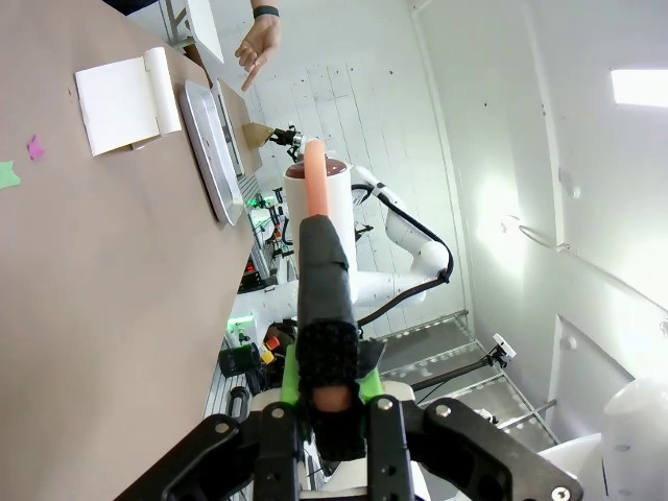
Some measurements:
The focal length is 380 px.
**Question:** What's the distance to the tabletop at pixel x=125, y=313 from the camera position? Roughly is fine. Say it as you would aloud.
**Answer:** three hundred forty-six millimetres

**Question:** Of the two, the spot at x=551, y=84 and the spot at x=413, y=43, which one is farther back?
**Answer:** the spot at x=413, y=43

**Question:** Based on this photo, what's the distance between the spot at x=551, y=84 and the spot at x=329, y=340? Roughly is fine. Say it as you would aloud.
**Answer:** two thousand six hundred sixty-eight millimetres

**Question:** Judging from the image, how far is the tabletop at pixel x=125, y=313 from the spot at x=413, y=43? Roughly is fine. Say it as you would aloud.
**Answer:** four thousand four hundred thirty-two millimetres

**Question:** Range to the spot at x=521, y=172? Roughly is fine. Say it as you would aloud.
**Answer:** two thousand seven hundred seventy-three millimetres

